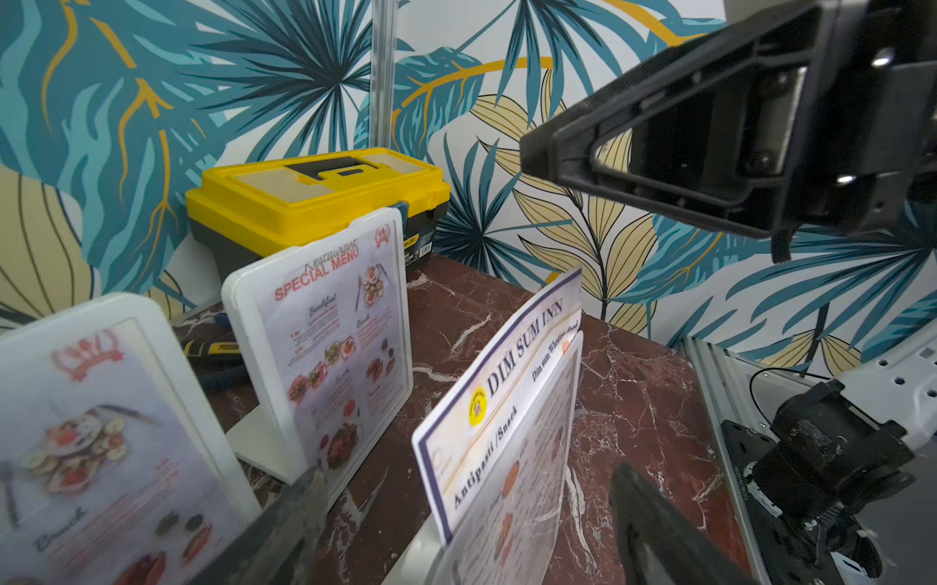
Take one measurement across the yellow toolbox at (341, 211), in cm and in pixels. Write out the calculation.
Physical span ≈ 36.9 cm
Edges: (190, 219), (447, 206)
Span in the image = √((447 − 190)² + (219 − 206)²) = 257 px
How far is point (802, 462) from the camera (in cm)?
34.3
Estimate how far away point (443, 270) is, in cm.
68.2
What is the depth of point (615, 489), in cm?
9.2
